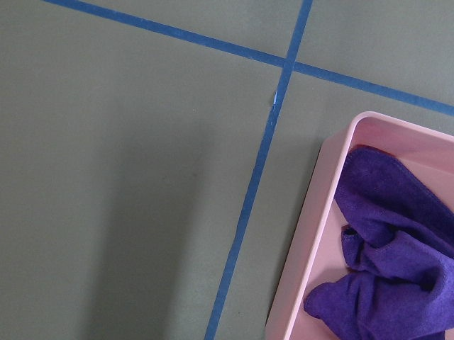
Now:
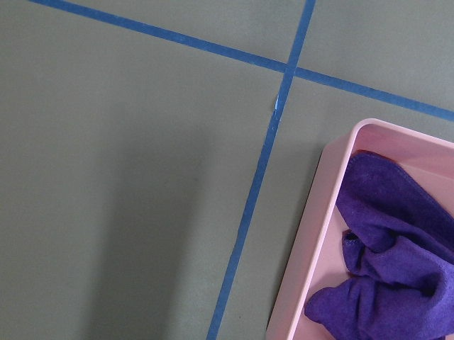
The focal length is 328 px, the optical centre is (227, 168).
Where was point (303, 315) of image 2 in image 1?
[302, 310]
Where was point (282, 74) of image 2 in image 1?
[281, 68]
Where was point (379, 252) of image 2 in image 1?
[378, 247]
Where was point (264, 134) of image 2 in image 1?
[263, 129]
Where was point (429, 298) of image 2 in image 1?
[428, 292]
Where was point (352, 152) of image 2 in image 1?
[351, 146]
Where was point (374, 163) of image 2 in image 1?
[374, 157]
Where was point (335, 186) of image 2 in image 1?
[333, 180]
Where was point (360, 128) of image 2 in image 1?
[359, 121]
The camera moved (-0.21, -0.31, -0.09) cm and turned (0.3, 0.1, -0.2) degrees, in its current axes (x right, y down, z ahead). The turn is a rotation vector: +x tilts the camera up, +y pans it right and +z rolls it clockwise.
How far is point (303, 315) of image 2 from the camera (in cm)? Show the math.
Same point in image 1: (302, 310)
Lens distortion: small
With the camera's turn undone = (302, 310) rotated by (-0.3, -0.1, 0.2) degrees = (301, 312)
Disparity in y = 312 - 315 = -3 px, too small to triangulate
Estimated depth ≈ 34.9 cm
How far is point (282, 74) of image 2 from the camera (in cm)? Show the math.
Same point in image 1: (281, 68)
Lens distortion: small
With the camera's turn undone = (281, 68) rotated by (-0.3, -0.1, 0.2) degrees = (281, 70)
Disparity in y = 70 - 74 = -4 px, too small to triangulate
Estimated depth ≈ 34.7 cm
